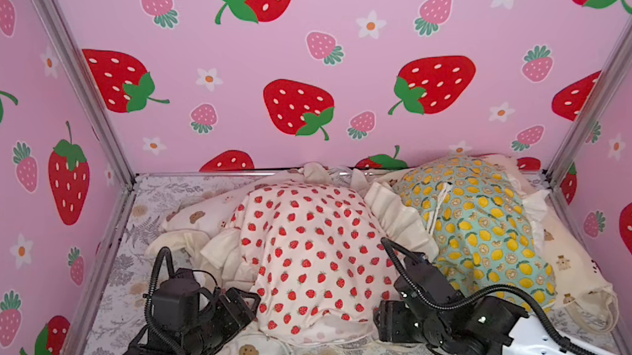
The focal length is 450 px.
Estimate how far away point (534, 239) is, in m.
0.866
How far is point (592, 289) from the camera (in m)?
0.950
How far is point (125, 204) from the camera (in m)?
1.243
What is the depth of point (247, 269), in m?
0.865
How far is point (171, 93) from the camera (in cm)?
108.7
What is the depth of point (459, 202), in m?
0.865
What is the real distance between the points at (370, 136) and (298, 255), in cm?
49.0
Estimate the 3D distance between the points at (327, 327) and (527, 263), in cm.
39.1
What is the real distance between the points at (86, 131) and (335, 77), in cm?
61.9
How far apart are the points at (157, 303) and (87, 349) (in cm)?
43.8
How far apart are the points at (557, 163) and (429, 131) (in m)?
0.373
